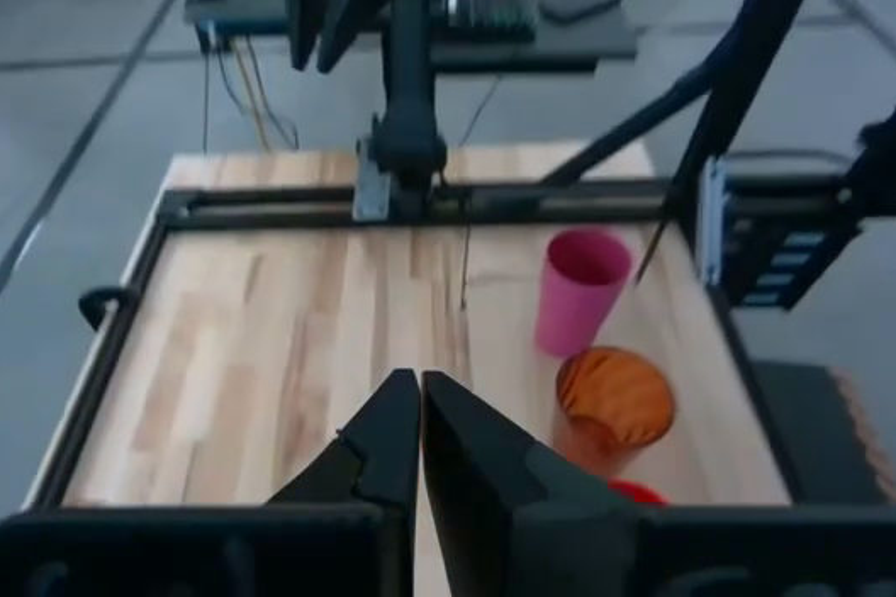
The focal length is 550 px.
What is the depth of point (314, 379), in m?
0.64
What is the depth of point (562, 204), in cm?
75.3
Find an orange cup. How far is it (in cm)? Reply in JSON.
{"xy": [613, 392], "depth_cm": 44.6}
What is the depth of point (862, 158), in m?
0.68
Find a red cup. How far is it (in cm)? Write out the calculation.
Position in the image: (588, 256)
Edge pixels: (556, 355), (598, 229)
Apparent size = √((598 - 556)² + (355 - 229)²) = 133 px
True size ≈ 14.1 cm
Depth = focal length × true size / apparent size = 550 × 14.1 / 133 = 58.3 cm
